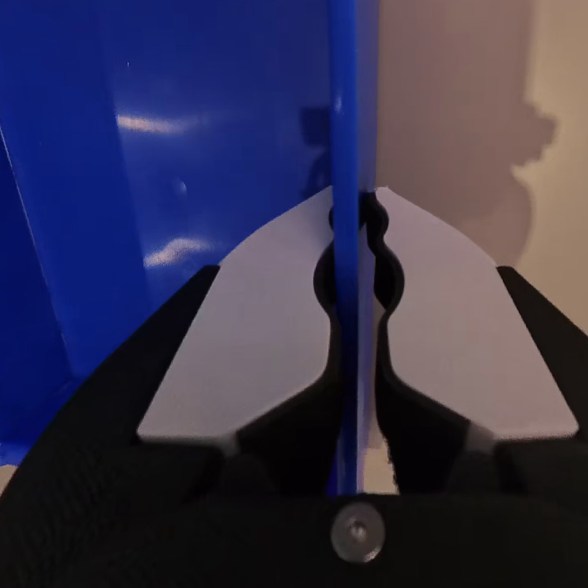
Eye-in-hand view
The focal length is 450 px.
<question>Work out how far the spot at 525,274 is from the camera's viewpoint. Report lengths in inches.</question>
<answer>Estimated at 7.1 in.</answer>
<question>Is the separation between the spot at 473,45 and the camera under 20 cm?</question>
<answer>yes</answer>
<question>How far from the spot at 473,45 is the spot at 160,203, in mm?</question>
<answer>The distance is about 154 mm.</answer>
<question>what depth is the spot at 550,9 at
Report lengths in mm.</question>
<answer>About 128 mm from the camera.</answer>
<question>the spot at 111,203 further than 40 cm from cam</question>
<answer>no</answer>
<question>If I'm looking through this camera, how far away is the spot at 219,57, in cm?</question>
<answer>17.3 cm from the camera.</answer>
